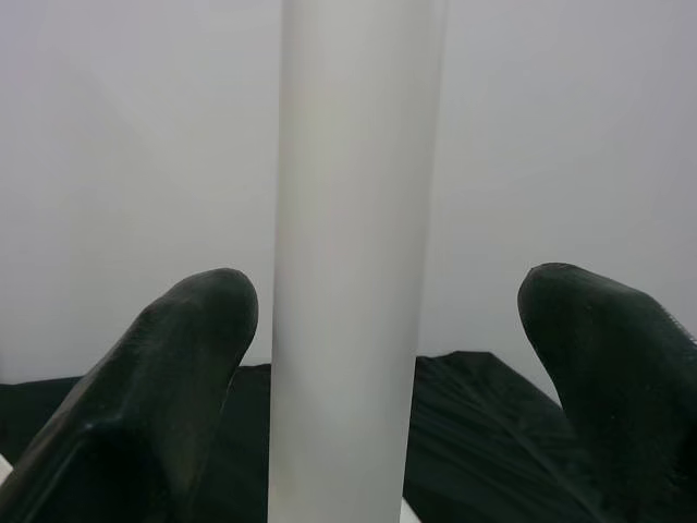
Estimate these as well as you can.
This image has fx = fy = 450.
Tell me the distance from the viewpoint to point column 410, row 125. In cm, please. 9.0 centimetres.
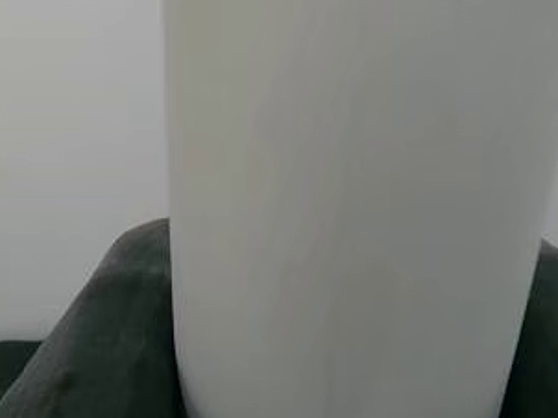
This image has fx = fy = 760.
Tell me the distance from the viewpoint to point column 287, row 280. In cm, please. 5.7 centimetres.
